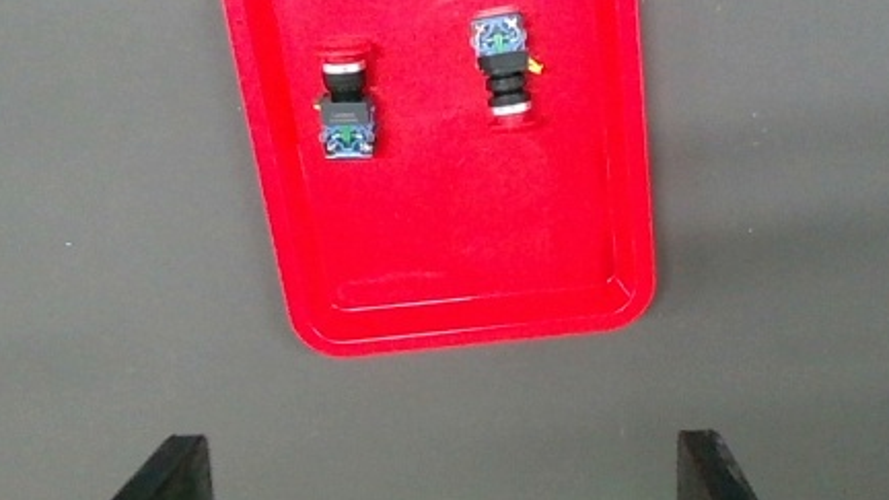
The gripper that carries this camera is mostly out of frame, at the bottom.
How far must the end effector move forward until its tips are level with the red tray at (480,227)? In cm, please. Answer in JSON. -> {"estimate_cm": 42.0}
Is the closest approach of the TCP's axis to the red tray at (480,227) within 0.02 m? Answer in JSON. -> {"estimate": true}
